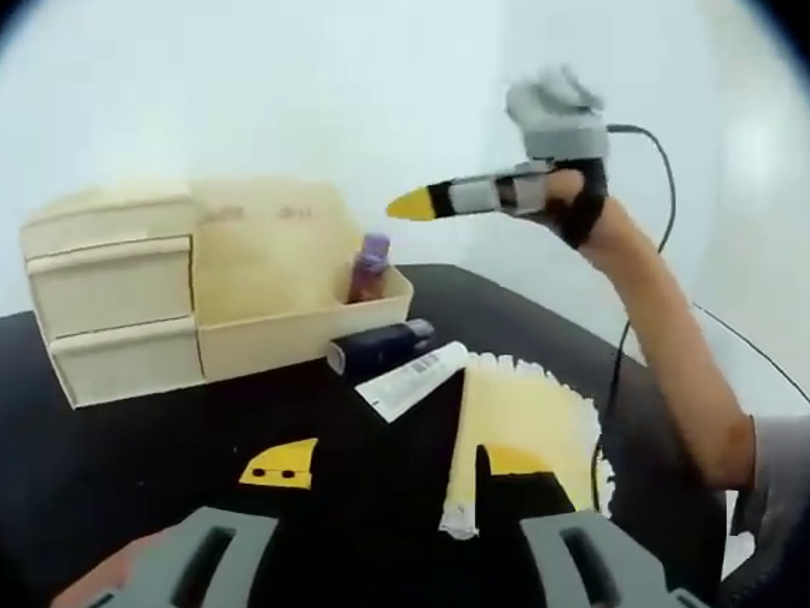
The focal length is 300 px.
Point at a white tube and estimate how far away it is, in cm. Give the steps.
Position in the image: (413, 381)
Opposite edges: (409, 362), (426, 397)
Size in the image = √((426 - 409)² + (397 - 362)²) = 39 px
Real size ≈ 3.4 cm
Distance from the camera = focal length × real size / size in the image = 300 × 3.4 / 39 = 26.2 cm
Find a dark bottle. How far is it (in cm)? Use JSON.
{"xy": [380, 347], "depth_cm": 27.2}
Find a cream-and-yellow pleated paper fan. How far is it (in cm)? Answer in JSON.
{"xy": [522, 437], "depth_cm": 20.9}
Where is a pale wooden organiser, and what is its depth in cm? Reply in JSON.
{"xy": [147, 303], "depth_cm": 15.1}
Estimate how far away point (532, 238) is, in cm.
56.4
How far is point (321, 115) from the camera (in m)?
0.360
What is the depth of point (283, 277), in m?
0.286
